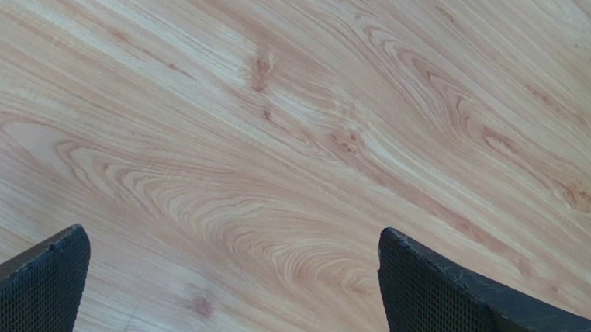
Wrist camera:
What depth does the camera see the surface at column 18, row 86 at? Round it.
=> It's 27 cm away.
Please tell me the depth of the surface at column 40, row 216 as seen from the camera. Round it.
=> About 27 cm.
What distance is the surface at column 196, row 8 from the camera at? Round it.
=> It's 35 cm away.
closer to camera: the surface at column 198, row 95 or the surface at column 302, row 26?
=> That would be the surface at column 198, row 95.
Find the distance between the surface at column 302, row 26 and the surface at column 198, row 95. Round it.
=> My estimate is 11 cm.
i need the depth for the surface at column 126, row 153
Round it.
=> About 30 cm.
